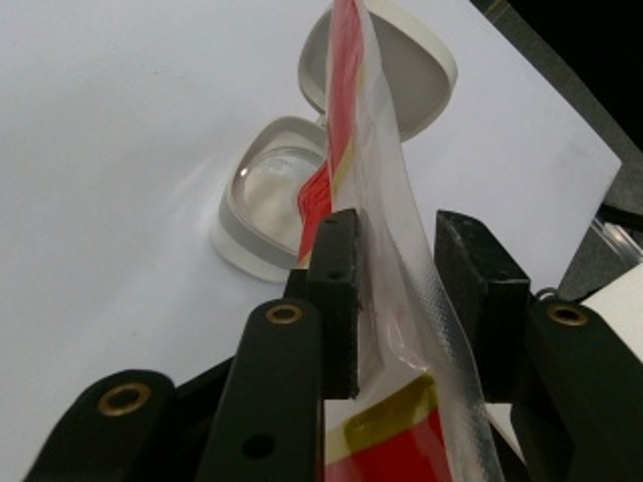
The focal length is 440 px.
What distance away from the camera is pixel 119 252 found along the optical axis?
0.980 ft

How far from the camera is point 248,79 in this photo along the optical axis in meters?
0.35

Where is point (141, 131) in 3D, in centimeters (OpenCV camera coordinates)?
(-12.7, -7.8, 32.0)

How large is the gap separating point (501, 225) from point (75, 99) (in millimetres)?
358

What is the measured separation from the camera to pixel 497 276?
78mm

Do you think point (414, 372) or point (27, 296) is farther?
point (27, 296)

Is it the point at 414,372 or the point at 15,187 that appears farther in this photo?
the point at 15,187

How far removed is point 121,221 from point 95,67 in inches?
4.51

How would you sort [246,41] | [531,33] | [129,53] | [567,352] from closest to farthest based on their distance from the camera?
[567,352], [129,53], [246,41], [531,33]

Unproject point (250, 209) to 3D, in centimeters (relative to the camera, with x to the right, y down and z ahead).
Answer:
(-3.8, -1.7, 24.2)

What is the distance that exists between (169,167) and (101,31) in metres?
0.11

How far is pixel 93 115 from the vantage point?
312 mm

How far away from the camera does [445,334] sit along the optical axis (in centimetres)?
8.0

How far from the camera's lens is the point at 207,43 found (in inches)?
13.75

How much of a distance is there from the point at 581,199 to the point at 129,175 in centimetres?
42.3

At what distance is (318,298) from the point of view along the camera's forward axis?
3.18 inches

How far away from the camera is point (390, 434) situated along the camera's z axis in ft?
0.28

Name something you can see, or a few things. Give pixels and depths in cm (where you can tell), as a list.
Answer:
- bag [370,201]
- container [272,201]: 25.6 cm
